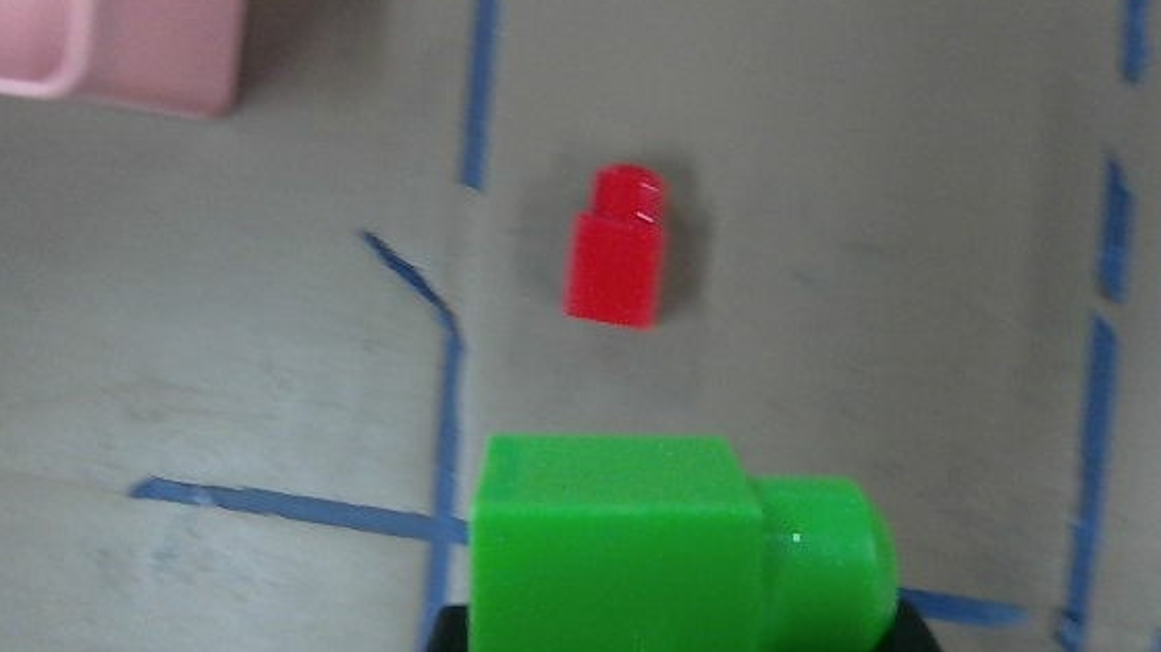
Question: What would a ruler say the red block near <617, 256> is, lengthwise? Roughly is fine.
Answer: ~0.06 m.

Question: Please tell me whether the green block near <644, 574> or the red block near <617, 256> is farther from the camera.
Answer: The red block.

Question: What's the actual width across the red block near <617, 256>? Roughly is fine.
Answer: ~0.03 m.

